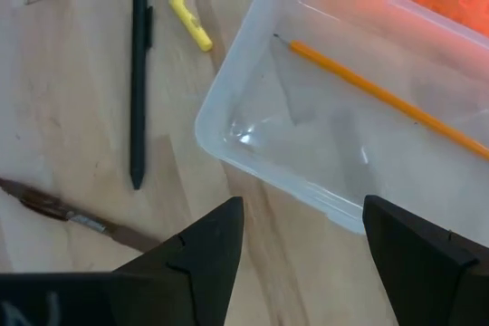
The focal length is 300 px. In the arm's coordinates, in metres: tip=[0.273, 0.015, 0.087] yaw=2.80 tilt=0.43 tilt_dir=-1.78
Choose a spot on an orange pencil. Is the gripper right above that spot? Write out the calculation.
Orange pencil: pixel (416, 113)
Spot straight below the gripper: (307, 198)
Error right in the picture ≈ 0.075 m
Error up in the picture ≈ 0.058 m
Picture right, in the arm's axes = (cos(yaw), sin(yaw)) = (cos(2.80), sin(2.80)) = (-0.942, 0.335)
Picture up, in the arm's axes = (-sin(yaw), cos(yaw)) = (-0.335, -0.942)
Move = error right × picture right + error up × picture up = 0.075 × (-0.942, 0.335) + 0.058 × (-0.335, -0.942) = (-0.090, -0.030) m
Goal = tip + move = (0.273, 0.015) + (-0.090, -0.030) = (0.183, -0.015) m
Length of the move = √((-0.090)² + (-0.030)²) = 0.095 m
Lined up (within 0.02 m)? 0.095 ≥ 0.02, so no
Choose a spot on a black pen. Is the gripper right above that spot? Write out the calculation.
Black pen: pixel (138, 75)
Spot straight below the gripper: (307, 198)
Error right in the picture ≈ -0.118 m
Error up in the picture ≈ 0.087 m
Picture right, in the arm's axes = (cos(yaw), sin(yaw)) = (cos(2.80), sin(2.80)) = (-0.942, 0.335)
Picture up, in the arm's axes = (-sin(yaw), cos(yaw)) = (-0.335, -0.942)
Move = error right × picture right + error up × picture up = -0.118 × (-0.942, 0.335) + 0.087 × (-0.335, -0.942) = (0.082, -0.121) m
Goal = tip + move = (0.273, 0.015) + (0.082, -0.121) = (0.355, -0.106) m
Length of the move = √(0.082² + (-0.121)²) = 0.146 m
Lined up (within 0.02 m)? 0.146 ≥ 0.02, so no
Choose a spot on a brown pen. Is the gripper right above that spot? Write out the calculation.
Brown pen: pixel (40, 202)
Spot straight below the gripper: (307, 198)
Error right in the picture ≈ -0.186 m
Error up in the picture ≈ -0.002 m
Picture right, in the arm's axes = (cos(yaw), sin(yaw)) = (cos(2.80), sin(2.80)) = (-0.942, 0.335)
Picture up, in the arm's axes = (-sin(yaw), cos(yaw)) = (-0.335, -0.942)
Move = error right × picture right + error up × picture up = -0.186 × (-0.942, 0.335) + (-0.002) × (-0.335, -0.942) = (0.176, -0.060) m
Goal = tip + move = (0.273, 0.015) + (0.176, -0.060) = (0.449, -0.045) m
Length of the move = √(0.176² + (-0.060)²) = 0.186 m
Lined up (within 0.02 m)? 0.186 ≥ 0.02, so no
